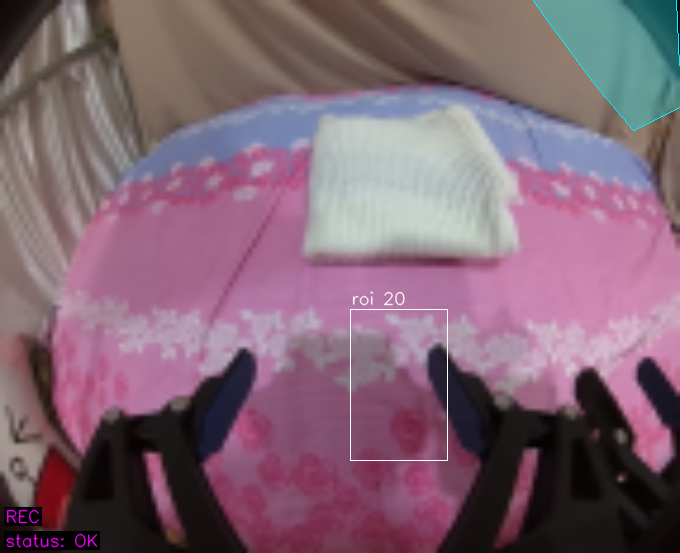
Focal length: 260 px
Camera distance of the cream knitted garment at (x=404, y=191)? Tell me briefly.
About 24.3 cm.
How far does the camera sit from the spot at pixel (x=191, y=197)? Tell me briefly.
36.5 cm from the camera.
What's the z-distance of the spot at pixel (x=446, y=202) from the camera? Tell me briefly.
23.5 cm or so.
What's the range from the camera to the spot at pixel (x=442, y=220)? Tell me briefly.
Somewhere near 23.0 cm.
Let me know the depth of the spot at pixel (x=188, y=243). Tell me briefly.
Roughly 31.2 cm.
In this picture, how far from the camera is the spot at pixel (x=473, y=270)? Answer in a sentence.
I'd say 24.7 cm.
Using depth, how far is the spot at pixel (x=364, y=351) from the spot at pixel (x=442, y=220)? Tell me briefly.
Best guess: 13.9 cm.
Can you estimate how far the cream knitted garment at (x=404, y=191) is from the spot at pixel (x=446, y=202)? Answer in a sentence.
I'd say 4.3 cm.
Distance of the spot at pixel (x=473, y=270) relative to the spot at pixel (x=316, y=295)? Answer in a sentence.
The distance is about 16.3 cm.
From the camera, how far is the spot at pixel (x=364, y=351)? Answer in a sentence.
Its depth is about 22.2 cm.
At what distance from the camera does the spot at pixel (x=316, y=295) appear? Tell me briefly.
Looks like 25.3 cm.
